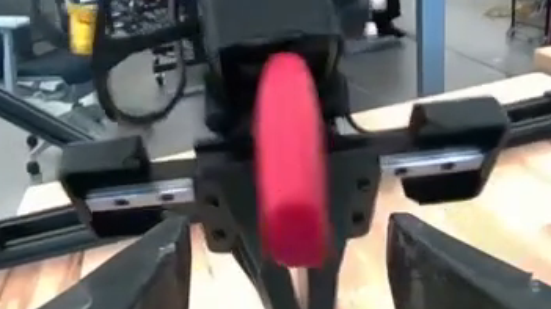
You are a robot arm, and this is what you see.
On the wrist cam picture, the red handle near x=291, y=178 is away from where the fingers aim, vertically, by 1 centimetre up.
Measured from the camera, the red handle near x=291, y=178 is 11 centimetres away.
